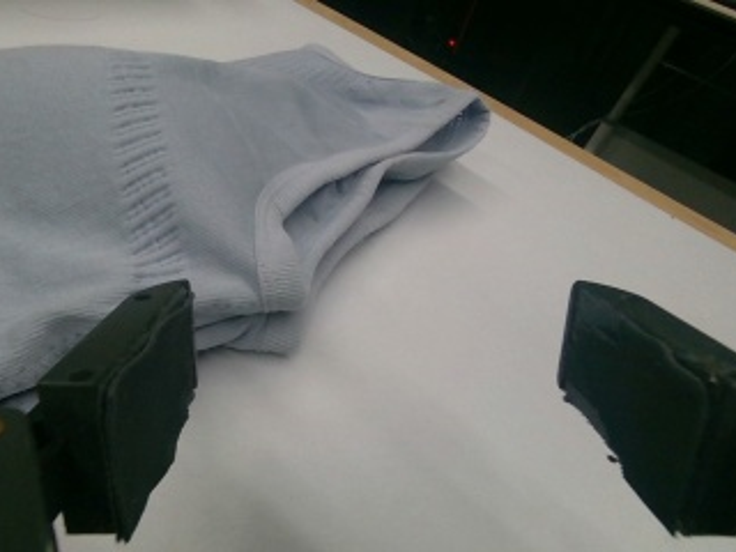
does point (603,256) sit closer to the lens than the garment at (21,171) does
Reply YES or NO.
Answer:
NO
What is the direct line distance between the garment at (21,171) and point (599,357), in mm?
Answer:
roughly 161 mm
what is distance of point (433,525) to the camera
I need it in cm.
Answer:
roughly 14.5 cm
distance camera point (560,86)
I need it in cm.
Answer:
roughly 159.3 cm
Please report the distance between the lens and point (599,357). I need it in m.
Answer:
roughly 0.088 m
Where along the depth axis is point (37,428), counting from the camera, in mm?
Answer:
roughly 60 mm
